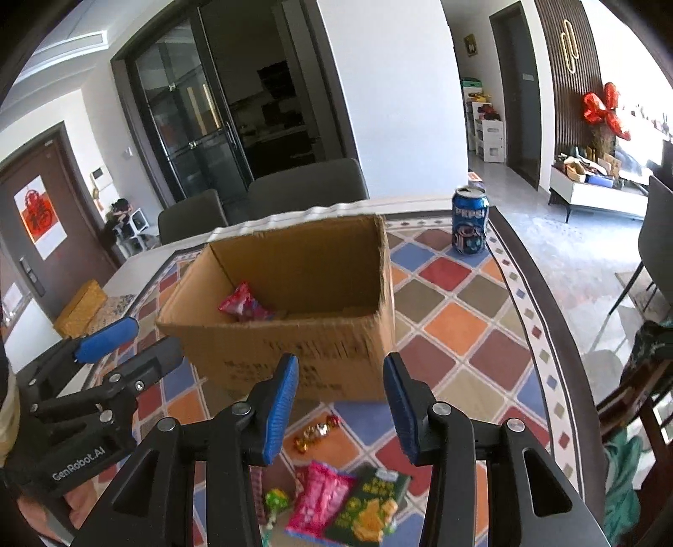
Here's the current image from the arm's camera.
Which is the more distant of the gold-wrapped candy located at (316, 431) and the green-yellow pack located at (370, 505)?
=> The gold-wrapped candy
What's the distance from my viewpoint to the surface at (311, 365)?
=> 21.3 cm
whether the surface at (177, 181) is farther from the viewer than the pink snack packet located at (242, 305)
=> Yep
Does the open cardboard box located at (329, 354) lie farther from the camera than the surface at (483, 436)?
=> Yep
What's the depth of the green lollipop located at (276, 501) in this frame?
=> 18.2 cm
What's the range from the camera to the Pepsi can located at (469, 221)?
=> 36.4 cm
Quick one: depth of the surface at (469, 376)?
=> 26.0 cm
Does the surface at (239, 333) fall at a range of less than 30 cm from the camera?
=> Yep
